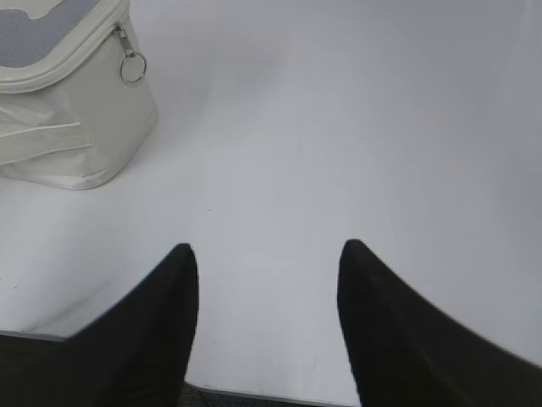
Q1. Which one is more distant from the lens: pixel (83, 264) or pixel (204, 57)?
A1. Pixel (204, 57).

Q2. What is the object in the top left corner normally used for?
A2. Carrying and storing things

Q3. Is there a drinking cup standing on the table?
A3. No, there is no cup on the table.

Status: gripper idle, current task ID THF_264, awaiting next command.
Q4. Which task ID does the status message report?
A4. The status message reports task ID THF_264.

Q5. What is the depth value of pixel (447, 267) (centimetres)? No need to be exact. Spell it out.
A5. Thirty-three centimetres.

Q6. the depth at the bag near (77, 136) (centimetres)? No need to be exact. Spell it out.
A6. Thirty-five centimetres.

Q7. What is the true 3D distance from pixel (102, 358) to the bag near (77, 136) (centimetres)? No need to be exact. Spell it out.
A7. Thirty-two centimetres.

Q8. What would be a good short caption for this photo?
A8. Pale bag on a white table

